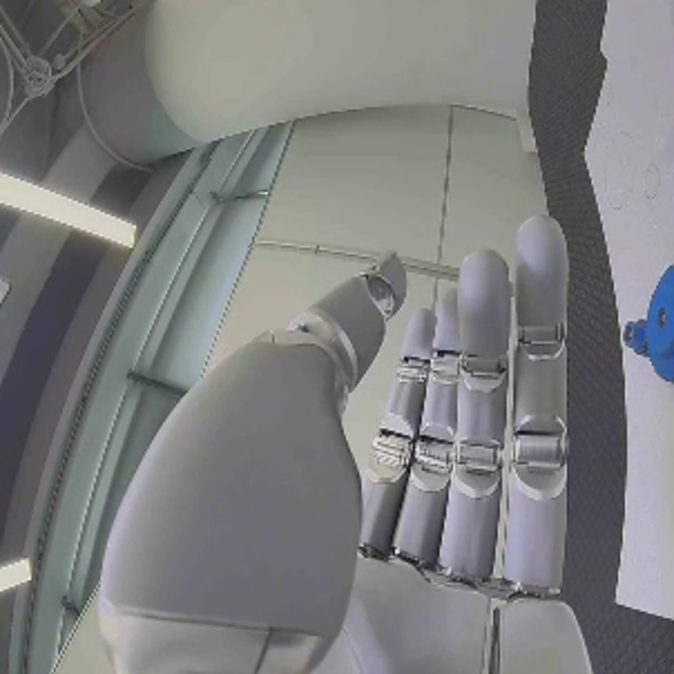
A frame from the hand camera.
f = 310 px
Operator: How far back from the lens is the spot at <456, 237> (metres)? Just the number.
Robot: 1.21
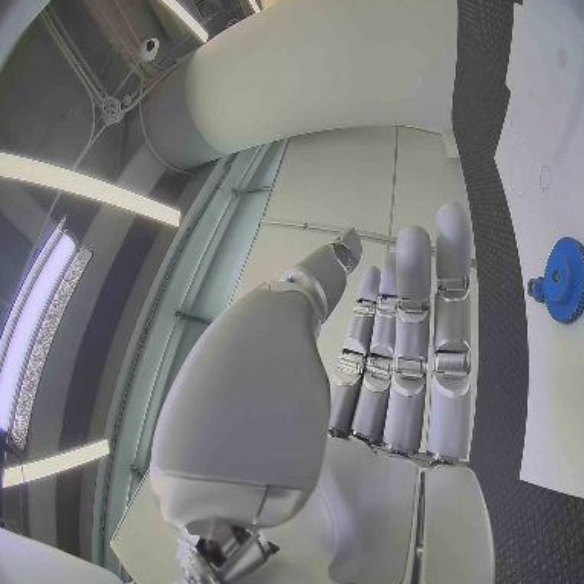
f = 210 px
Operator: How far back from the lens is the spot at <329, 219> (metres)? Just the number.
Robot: 1.29
